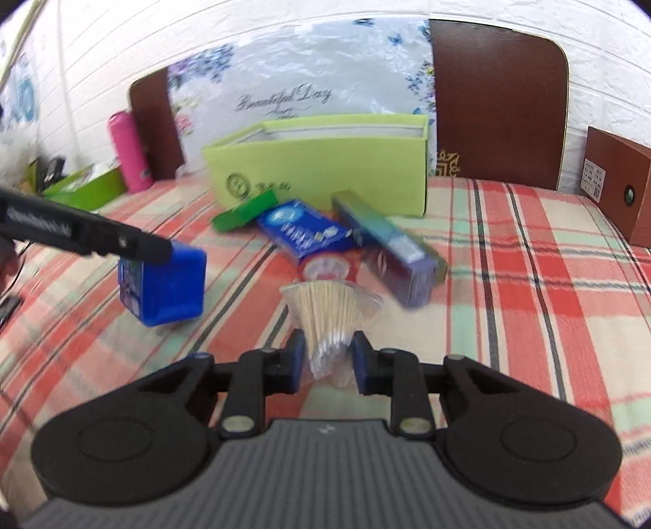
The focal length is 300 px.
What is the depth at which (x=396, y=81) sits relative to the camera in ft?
1.205

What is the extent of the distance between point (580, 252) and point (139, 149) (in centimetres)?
79.0

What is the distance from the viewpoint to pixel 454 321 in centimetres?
20.1

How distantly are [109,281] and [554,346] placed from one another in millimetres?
437

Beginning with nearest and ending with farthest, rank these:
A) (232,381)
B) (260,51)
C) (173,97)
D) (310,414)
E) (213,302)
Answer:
(232,381)
(310,414)
(213,302)
(260,51)
(173,97)

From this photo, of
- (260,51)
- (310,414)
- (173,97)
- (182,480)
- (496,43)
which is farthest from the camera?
(173,97)

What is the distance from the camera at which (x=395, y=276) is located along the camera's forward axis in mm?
220

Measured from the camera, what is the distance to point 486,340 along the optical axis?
0.182 meters

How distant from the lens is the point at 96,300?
0.262 meters

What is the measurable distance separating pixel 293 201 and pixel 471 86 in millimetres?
300

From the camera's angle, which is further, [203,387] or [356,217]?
[356,217]

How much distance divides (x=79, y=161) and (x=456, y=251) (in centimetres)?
110.7

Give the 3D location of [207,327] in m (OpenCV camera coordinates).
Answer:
(-0.091, 0.050, 0.217)

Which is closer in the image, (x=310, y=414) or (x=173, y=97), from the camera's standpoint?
(x=310, y=414)

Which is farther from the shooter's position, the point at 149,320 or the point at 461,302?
the point at 461,302

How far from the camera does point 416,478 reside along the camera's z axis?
0.134 ft

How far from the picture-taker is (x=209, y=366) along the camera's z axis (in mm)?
84

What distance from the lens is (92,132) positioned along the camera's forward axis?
629mm

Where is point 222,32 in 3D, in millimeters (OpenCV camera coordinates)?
(-186, -416, 404)

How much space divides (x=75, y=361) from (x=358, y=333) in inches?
9.84

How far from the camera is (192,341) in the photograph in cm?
20.6

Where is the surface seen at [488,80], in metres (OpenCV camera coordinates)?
(0.227, -0.255, 0.320)

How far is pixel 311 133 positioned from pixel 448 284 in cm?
33.6
